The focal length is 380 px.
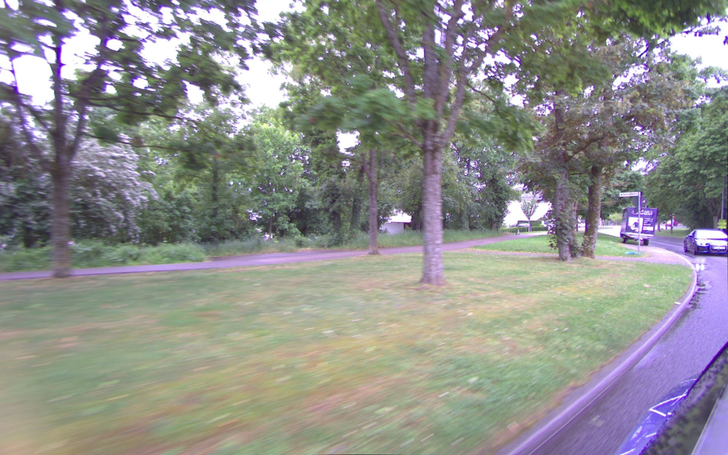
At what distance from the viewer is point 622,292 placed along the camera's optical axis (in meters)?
7.67

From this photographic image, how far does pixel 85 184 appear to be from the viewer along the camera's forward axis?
53.7 ft

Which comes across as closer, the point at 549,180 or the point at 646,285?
the point at 646,285

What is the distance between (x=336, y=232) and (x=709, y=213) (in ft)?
174

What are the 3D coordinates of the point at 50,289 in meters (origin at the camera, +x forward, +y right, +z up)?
(6.25, -5.13, -1.07)

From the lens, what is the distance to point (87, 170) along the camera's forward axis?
1568 centimetres

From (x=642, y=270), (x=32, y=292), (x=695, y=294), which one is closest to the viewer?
(x=32, y=292)

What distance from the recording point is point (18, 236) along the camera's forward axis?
14.0 m

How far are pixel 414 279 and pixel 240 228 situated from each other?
111 feet

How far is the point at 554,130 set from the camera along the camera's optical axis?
13.3 metres

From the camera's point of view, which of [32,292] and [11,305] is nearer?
[11,305]

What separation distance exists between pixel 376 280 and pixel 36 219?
15.5m

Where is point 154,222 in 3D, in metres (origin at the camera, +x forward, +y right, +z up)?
(23.95, -13.01, 0.04)

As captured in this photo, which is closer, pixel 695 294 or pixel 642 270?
pixel 695 294

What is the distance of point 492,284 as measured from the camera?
7.44 m

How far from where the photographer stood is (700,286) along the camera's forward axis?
9535 millimetres

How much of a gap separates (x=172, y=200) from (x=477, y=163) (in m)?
27.1

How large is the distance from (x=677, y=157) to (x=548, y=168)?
44.2 meters

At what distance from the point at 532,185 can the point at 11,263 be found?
64.3 feet

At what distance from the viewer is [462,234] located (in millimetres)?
31156

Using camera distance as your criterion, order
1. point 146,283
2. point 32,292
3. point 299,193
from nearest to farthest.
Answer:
point 32,292 < point 146,283 < point 299,193

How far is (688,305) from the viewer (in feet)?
23.1

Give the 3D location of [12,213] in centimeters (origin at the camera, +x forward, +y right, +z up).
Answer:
(1412, -1299, 34)
